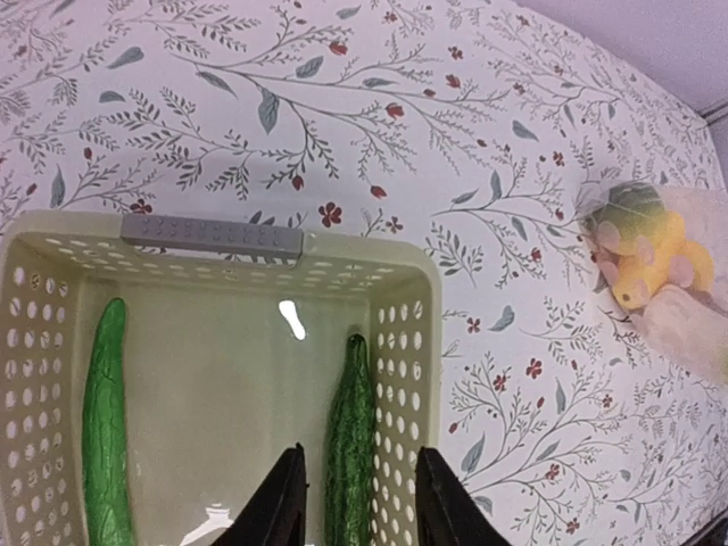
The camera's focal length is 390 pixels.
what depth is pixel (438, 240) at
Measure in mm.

278

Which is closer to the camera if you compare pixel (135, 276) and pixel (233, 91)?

pixel (135, 276)

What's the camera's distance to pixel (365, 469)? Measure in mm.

210

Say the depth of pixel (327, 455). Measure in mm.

225

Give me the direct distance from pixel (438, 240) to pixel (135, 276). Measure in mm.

205

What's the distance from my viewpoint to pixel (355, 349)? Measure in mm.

233

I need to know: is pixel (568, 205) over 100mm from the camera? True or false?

True

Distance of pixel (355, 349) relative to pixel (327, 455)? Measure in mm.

71

